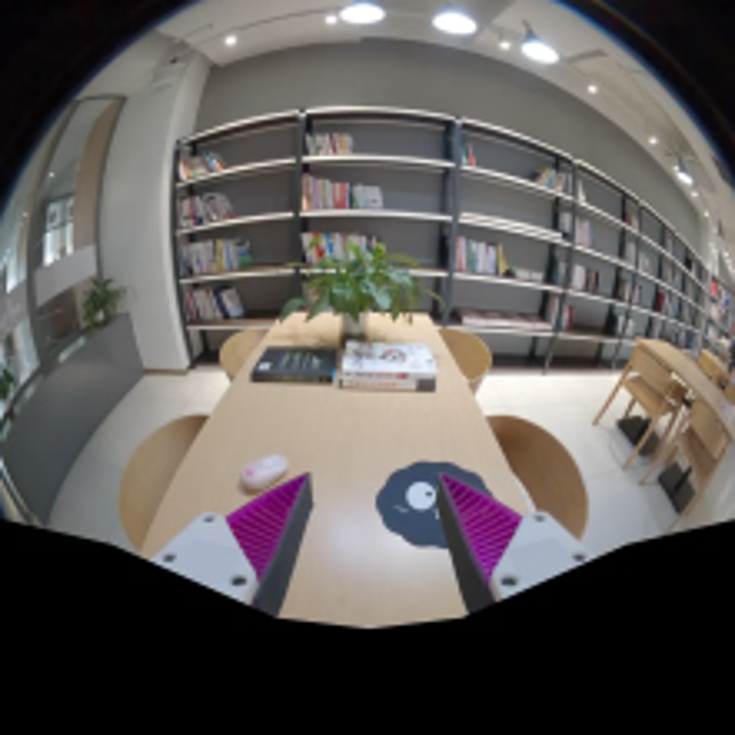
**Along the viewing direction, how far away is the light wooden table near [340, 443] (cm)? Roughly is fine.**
61 centimetres

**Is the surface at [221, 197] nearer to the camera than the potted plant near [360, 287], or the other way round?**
The potted plant near [360, 287]

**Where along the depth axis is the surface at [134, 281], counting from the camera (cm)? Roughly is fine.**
185 centimetres

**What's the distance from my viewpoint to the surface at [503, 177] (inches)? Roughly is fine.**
64 inches

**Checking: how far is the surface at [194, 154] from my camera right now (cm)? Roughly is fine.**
164 centimetres

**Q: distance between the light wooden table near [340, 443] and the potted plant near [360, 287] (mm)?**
468 millimetres

